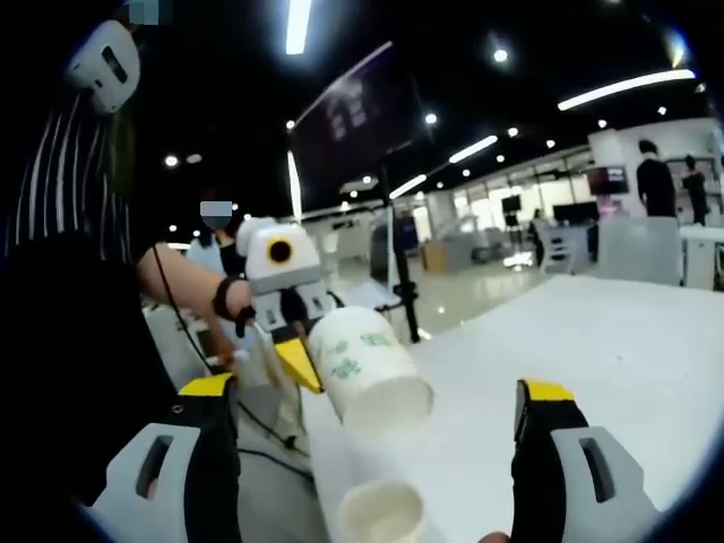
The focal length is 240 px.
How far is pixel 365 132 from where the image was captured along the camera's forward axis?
1.891ft

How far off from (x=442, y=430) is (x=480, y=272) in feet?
15.770

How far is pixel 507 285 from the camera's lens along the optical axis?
3.471 m

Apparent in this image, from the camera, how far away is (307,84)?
6.019ft

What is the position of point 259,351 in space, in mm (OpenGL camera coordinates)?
(-623, -414, -1156)

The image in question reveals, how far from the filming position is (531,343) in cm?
49.3

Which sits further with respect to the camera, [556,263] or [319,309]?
[556,263]

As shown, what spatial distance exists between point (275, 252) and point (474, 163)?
18.795 ft

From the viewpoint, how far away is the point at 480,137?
361.9 cm

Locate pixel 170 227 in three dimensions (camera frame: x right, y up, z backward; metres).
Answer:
(-4.207, 0.977, -3.553)

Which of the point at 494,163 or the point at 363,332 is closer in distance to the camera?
the point at 363,332

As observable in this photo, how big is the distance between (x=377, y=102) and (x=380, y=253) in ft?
1.457

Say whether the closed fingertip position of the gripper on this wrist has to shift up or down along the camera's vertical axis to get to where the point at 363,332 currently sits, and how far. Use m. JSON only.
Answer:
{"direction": "up", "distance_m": 0.021}

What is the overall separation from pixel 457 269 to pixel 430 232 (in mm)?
1019

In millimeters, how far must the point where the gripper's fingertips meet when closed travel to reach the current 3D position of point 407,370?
16

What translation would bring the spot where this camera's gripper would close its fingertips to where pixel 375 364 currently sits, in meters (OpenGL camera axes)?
(-0.011, 0.010, 0.011)

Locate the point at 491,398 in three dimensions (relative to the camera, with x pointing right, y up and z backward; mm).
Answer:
(216, -228, -362)

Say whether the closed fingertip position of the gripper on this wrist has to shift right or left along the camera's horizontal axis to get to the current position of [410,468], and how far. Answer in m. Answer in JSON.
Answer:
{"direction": "right", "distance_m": 0.040}

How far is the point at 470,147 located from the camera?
383.9cm

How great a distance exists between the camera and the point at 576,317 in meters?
0.517

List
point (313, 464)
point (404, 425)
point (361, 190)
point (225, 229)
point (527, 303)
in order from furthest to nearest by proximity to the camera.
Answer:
point (361, 190) → point (225, 229) → point (527, 303) → point (313, 464) → point (404, 425)

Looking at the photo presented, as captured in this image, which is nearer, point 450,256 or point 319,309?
point 319,309

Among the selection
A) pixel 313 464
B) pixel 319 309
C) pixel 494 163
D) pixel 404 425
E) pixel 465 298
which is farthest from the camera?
pixel 494 163

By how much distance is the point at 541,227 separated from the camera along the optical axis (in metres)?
1.885

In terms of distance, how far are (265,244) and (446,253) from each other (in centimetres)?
507.9

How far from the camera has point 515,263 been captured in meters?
4.263

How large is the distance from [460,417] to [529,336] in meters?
0.334
